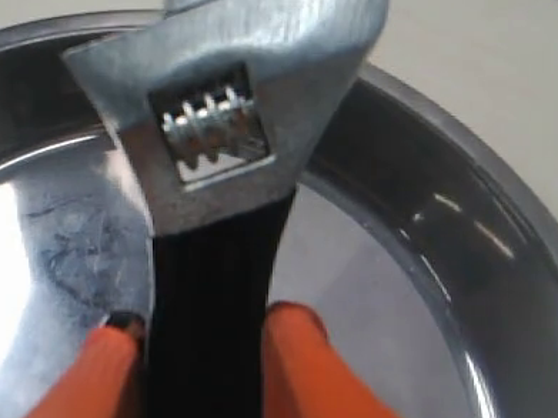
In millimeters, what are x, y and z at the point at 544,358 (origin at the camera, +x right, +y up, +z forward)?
(65, -37, 185)

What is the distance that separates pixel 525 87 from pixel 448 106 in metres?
0.029

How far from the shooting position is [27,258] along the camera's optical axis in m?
0.209

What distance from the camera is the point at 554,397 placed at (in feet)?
0.598

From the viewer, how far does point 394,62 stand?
0.848ft

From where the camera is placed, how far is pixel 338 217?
225mm

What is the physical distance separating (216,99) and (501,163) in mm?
118

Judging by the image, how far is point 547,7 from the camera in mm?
277

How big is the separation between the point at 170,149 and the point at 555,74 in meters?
0.203

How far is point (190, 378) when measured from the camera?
11.3 centimetres

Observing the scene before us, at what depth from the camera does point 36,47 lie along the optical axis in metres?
0.204

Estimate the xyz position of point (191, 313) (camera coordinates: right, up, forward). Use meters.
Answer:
(-0.014, -0.016, 0.111)

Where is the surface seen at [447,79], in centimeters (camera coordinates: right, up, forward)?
(6.0, 4.7, 25.8)

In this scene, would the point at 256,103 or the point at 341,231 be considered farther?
the point at 341,231

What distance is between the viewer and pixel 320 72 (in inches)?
3.91

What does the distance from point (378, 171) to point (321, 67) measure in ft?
0.399

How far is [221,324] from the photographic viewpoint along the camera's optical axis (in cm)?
11.2

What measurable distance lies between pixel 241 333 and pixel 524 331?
10.3 cm

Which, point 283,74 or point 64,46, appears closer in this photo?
point 283,74

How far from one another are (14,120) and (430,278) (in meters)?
0.137
